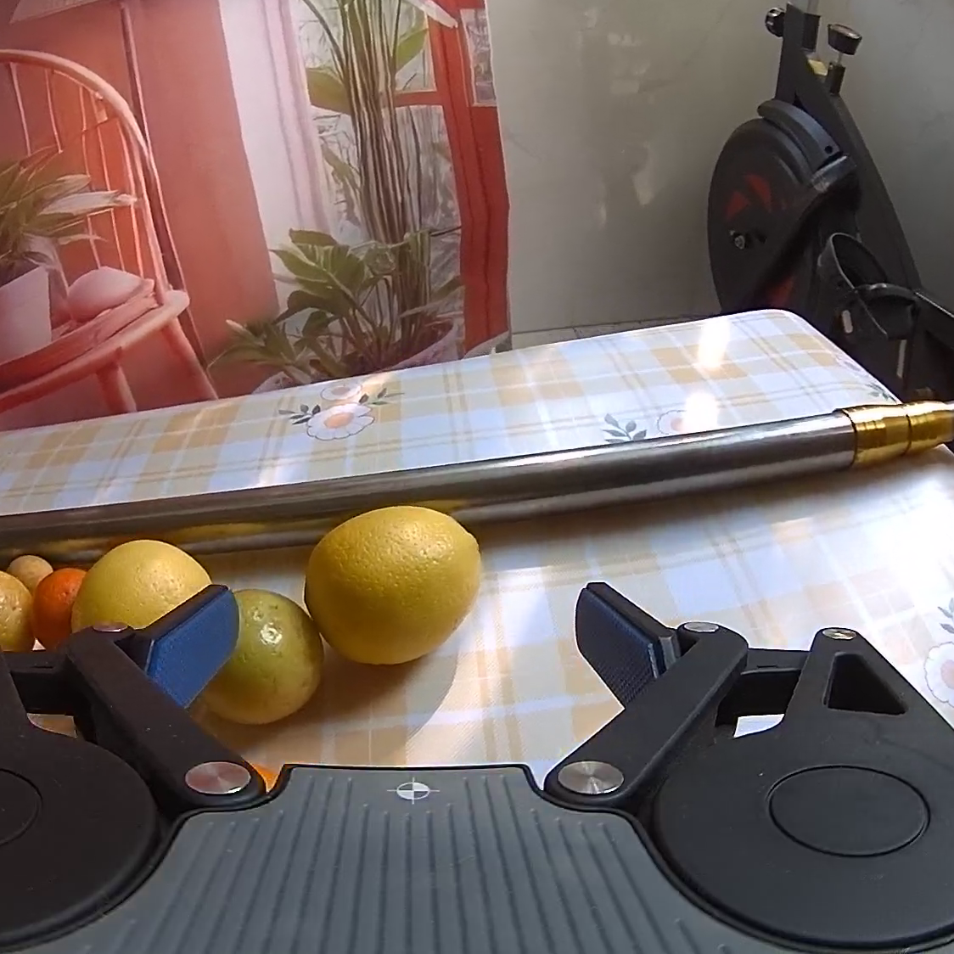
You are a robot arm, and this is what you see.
(1) width of the yellow lemon at (394, 576)? Don't use digits.
Solution: six centimetres
(2) Which object lies further away from the lens, the yellow lemon at (394, 576) or the exercise bike?
Solution: the exercise bike
(3) i need the depth for the small orange at (54, 592)
Don't use digits.
Solution: twenty-three centimetres
